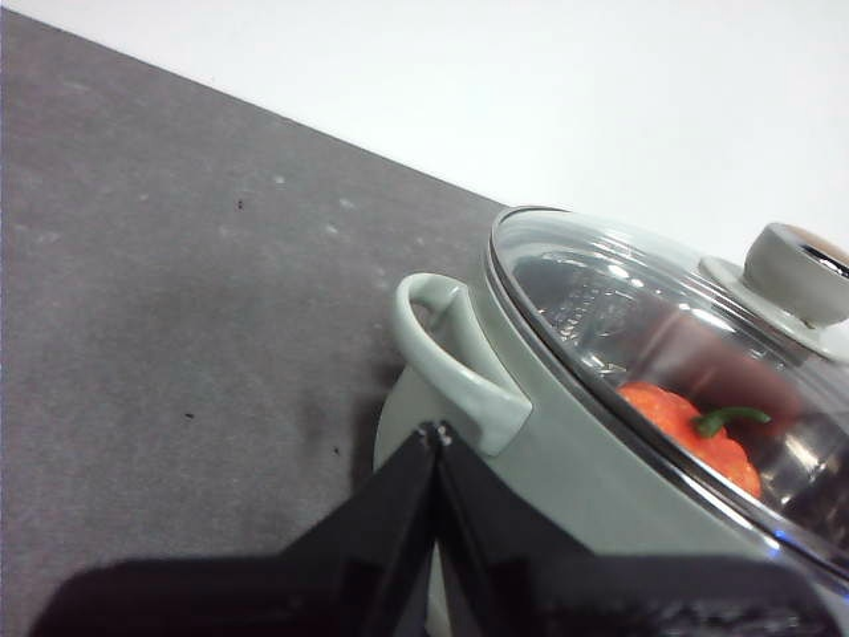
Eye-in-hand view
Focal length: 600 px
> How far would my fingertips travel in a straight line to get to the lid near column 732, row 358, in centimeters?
26.0 centimeters
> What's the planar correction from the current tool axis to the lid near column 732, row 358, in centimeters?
16.5 centimeters to the right, then 6.6 centimeters down
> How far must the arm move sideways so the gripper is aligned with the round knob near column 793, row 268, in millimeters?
135 millimeters to the right
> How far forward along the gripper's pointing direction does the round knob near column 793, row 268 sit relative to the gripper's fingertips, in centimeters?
10.5 centimeters
